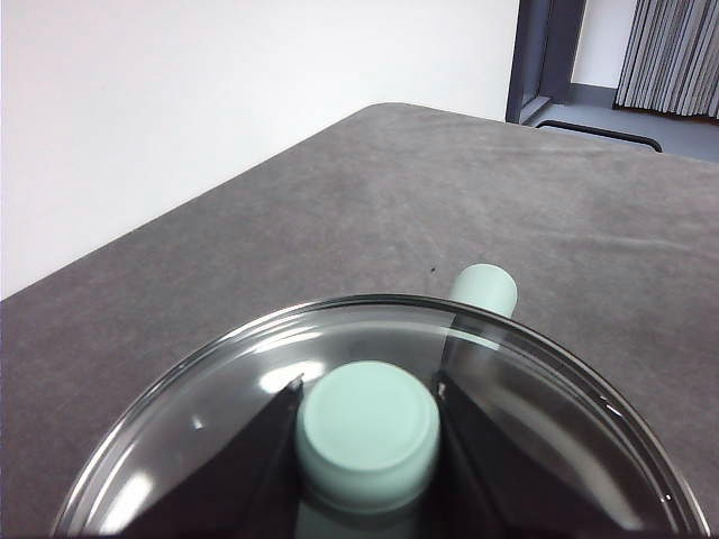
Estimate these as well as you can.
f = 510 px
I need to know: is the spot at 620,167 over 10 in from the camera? Yes
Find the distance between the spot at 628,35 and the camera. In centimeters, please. 276.1 cm, roughly.
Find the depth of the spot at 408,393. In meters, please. It's about 0.108 m away.
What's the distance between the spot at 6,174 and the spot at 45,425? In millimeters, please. ~207 mm
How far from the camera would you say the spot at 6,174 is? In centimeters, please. The camera is 40.4 cm from the spot at 6,174.
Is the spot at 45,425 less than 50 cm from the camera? Yes
